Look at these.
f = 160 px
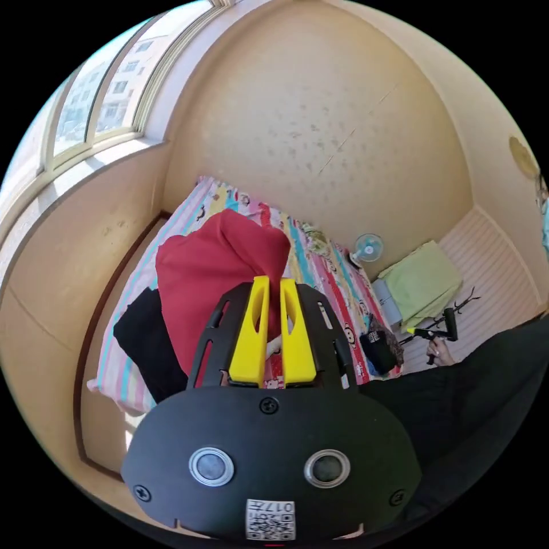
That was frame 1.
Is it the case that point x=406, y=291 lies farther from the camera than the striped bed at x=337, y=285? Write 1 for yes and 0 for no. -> 1
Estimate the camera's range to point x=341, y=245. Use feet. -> 7.0 feet
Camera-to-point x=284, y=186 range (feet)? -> 4.9 feet
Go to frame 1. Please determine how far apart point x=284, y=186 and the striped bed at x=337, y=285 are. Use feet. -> 3.7 feet
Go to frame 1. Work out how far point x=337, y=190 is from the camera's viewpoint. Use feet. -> 5.0 feet
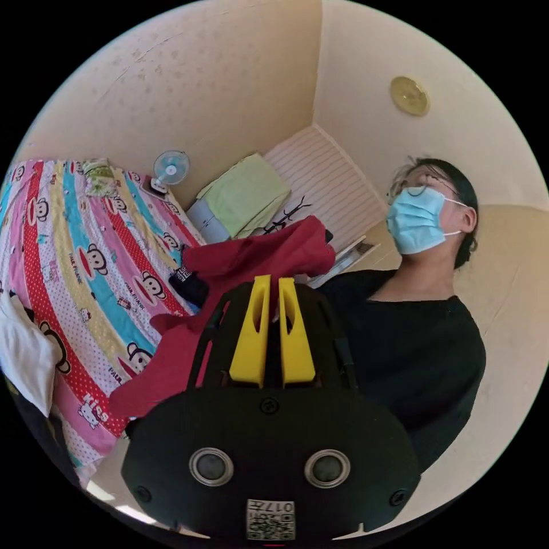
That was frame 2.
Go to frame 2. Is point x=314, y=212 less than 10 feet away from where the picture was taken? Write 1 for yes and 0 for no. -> 1
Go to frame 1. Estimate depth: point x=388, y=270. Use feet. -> 8.0 feet
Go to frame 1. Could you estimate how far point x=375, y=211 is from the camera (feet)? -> 5.6 feet
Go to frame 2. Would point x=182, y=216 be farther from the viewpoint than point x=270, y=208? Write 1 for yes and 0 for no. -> 0
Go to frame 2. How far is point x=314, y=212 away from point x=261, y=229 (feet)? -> 3.1 feet
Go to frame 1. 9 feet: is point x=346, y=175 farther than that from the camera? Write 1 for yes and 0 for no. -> 0
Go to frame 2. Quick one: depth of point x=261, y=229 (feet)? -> 8.5 feet
